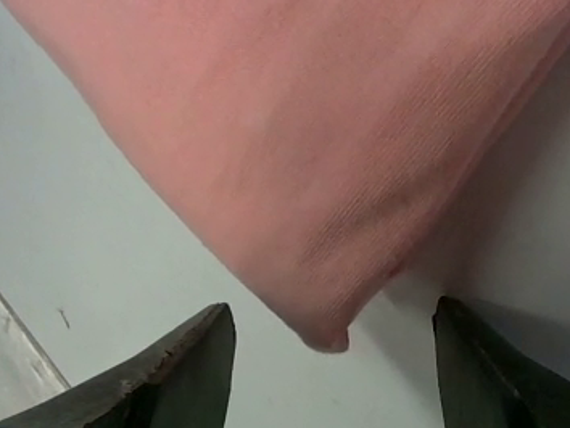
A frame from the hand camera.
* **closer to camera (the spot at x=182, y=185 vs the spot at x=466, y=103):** the spot at x=466, y=103
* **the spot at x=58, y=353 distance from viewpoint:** 0.399 m
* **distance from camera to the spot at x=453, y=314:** 0.132 m
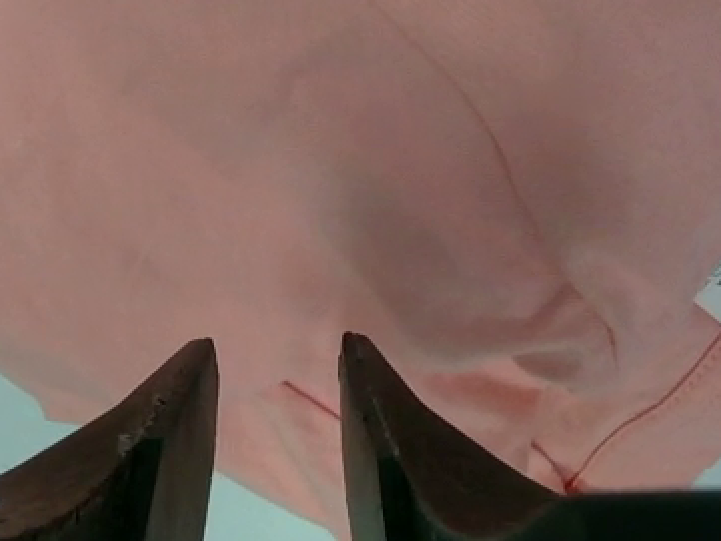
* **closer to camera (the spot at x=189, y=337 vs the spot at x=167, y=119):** the spot at x=167, y=119
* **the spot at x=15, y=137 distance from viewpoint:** 0.171 m
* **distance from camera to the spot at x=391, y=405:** 0.108 m
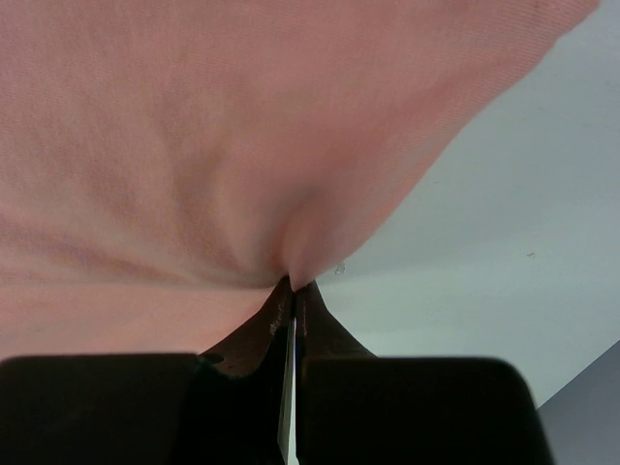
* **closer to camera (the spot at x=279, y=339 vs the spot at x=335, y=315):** the spot at x=279, y=339
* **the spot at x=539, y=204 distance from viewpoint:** 0.142 m
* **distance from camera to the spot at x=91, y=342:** 0.169 m
